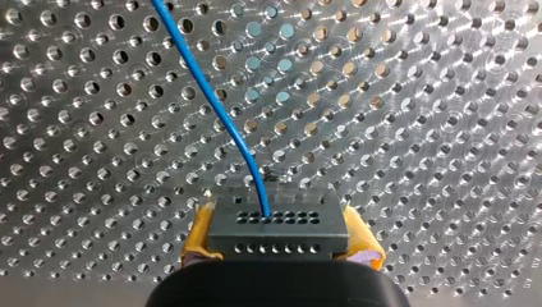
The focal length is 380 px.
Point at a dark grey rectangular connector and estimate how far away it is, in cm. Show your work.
Location: (303, 233)
Opposite edges: (210, 227), (345, 227)
Apparent span = 345 - 210 = 135 px
Physical span: about 4.0 cm
Depth = focal length * physical span / apparent span = 380 * 4.0 / 135 = 11.3 cm
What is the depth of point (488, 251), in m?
0.296
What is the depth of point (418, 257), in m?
0.299
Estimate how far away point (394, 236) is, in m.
0.290
